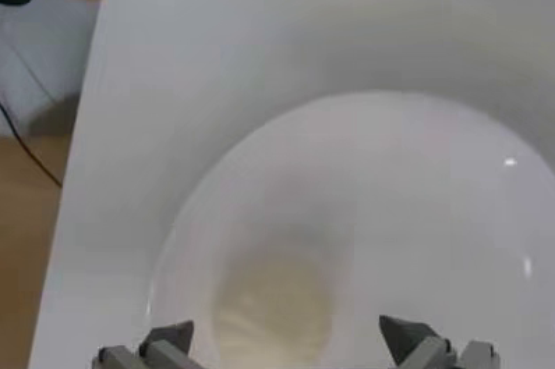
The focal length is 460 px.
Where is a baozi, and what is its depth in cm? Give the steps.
Pixel: (272, 307)
Opposite edges: (214, 310), (332, 310)
Size in the image = 332 - 214 = 118 px
True size ~ 8.1 cm
Depth = focal length * true size / size in the image = 460 * 8.1 / 118 = 31.6 cm
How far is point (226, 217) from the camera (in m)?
0.30
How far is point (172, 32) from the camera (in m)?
0.30
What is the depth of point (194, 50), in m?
0.30
